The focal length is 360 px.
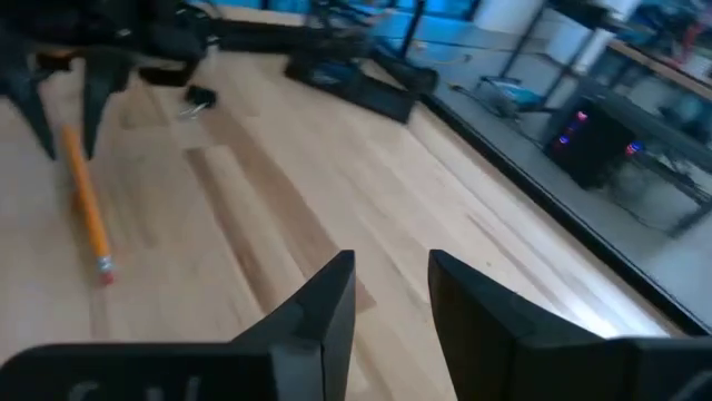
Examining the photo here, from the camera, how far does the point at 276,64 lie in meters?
0.560

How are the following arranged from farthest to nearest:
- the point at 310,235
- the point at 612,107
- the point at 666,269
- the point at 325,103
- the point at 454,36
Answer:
1. the point at 454,36
2. the point at 612,107
3. the point at 666,269
4. the point at 325,103
5. the point at 310,235

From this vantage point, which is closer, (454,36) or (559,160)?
(559,160)

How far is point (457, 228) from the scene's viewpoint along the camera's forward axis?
410 millimetres

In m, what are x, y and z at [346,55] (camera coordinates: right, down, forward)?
(-0.027, -0.225, 0.560)

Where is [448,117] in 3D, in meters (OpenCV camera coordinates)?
(0.140, -0.136, 0.595)

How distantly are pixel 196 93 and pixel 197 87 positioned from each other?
10 millimetres

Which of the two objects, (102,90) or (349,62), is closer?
(102,90)

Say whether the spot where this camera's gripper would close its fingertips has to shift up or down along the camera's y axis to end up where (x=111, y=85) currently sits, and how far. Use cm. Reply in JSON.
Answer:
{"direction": "up", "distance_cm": 10.1}

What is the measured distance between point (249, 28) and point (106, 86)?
0.380m

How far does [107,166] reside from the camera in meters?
0.312

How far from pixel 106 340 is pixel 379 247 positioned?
22.1cm

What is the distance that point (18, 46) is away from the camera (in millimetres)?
224

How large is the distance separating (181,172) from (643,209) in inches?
131.37

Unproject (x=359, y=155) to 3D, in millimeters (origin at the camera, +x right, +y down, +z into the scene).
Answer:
(-5, -56, 453)

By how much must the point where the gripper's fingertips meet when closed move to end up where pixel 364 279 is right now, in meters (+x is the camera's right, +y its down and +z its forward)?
(-0.010, 0.050, 0.208)

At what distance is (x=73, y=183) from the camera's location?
0.950 ft

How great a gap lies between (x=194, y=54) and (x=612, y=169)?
3.074m

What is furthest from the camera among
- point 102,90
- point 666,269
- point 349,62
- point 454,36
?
point 454,36

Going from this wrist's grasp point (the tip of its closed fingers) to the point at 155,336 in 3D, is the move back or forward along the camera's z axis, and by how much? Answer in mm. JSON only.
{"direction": "forward", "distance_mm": 119}

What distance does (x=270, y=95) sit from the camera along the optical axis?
48.7 cm

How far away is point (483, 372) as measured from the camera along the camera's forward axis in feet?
0.227

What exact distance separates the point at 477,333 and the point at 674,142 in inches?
126.52

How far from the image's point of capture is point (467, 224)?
0.423 m

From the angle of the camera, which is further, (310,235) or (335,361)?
(310,235)

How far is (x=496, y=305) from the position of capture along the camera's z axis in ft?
0.228

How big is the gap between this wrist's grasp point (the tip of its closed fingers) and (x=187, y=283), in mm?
210
